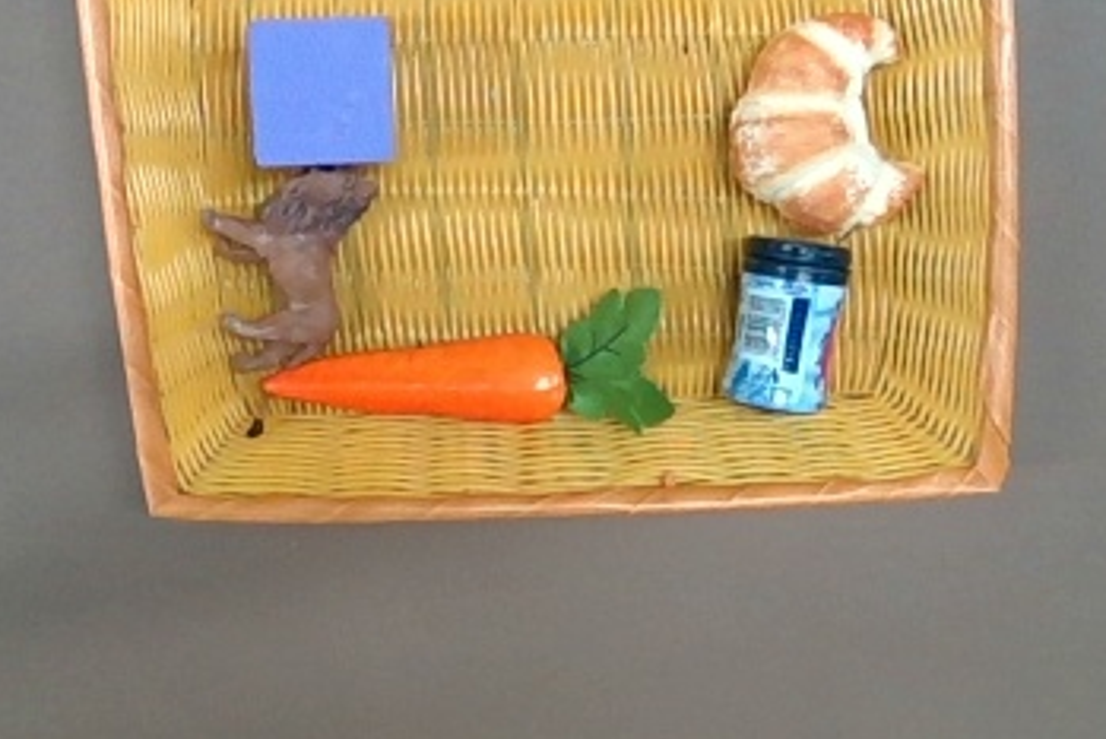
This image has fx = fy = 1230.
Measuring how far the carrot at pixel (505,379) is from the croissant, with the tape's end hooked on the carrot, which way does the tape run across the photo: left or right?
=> right
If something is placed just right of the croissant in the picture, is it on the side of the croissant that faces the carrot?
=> no
